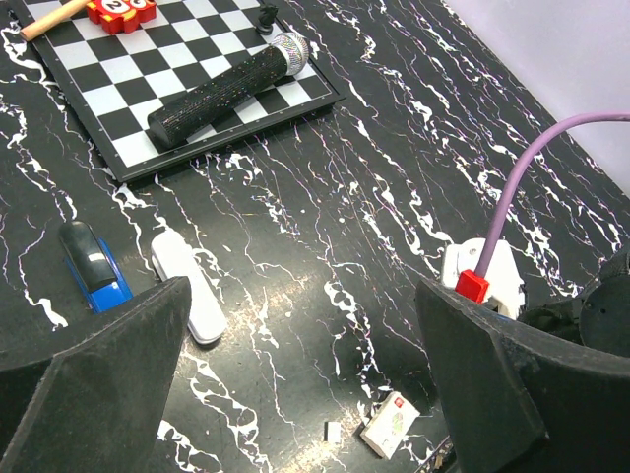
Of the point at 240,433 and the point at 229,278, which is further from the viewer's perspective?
the point at 229,278

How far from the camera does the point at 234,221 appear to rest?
43.0 centimetres

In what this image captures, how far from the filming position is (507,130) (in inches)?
25.17

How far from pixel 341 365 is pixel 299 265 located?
0.374 feet

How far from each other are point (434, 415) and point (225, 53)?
500 millimetres

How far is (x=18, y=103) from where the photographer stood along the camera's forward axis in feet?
1.359

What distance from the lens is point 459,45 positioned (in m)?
0.705

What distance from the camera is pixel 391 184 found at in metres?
0.517

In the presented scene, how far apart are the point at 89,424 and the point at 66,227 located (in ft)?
0.949

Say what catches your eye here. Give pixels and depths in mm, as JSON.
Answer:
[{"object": "blue stapler", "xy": [92, 268], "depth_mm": 317}, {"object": "white marker", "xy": [205, 313], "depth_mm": 341}]

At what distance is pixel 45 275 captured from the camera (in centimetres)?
35.2

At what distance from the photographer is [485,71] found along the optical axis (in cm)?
69.4

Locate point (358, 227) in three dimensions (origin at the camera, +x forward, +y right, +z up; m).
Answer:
(0.473, 0.062, 0.015)

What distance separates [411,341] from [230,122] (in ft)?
1.078

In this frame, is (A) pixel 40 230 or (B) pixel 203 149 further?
(B) pixel 203 149

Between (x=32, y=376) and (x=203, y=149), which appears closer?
(x=32, y=376)

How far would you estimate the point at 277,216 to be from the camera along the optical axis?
0.447 metres

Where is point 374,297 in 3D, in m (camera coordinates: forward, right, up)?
(0.440, 0.076, -0.065)
